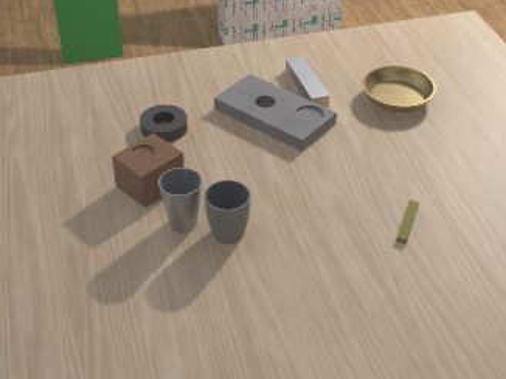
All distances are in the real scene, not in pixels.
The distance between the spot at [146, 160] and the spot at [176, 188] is 0.06 meters.
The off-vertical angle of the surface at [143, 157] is 83°.
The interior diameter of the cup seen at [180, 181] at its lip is 0.05 meters.
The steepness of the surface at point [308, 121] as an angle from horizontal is 7°.
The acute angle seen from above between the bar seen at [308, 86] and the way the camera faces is 18°.
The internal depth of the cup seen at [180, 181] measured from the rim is 0.07 meters.
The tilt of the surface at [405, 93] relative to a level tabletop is 0°.
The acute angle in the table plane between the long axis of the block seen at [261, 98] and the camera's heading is 51°.
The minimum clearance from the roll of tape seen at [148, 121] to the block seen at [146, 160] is 0.05 meters.
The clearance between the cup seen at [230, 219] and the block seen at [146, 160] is 0.08 meters.
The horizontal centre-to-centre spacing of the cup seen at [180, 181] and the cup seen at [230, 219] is 0.06 meters.
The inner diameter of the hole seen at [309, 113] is 0.04 meters.
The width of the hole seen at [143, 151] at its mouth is 0.03 meters.
